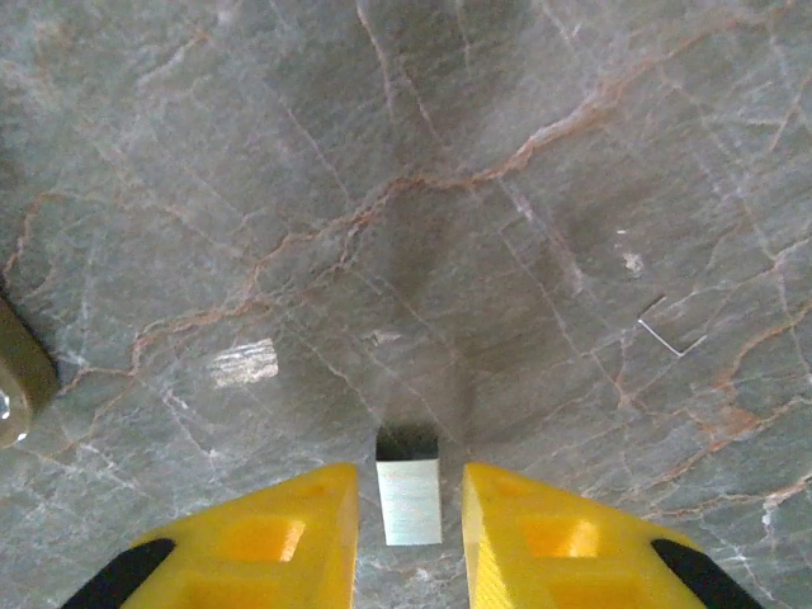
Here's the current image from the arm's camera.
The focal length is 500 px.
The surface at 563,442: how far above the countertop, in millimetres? It's 0 mm up.
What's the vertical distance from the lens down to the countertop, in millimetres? The camera is at 74 mm.
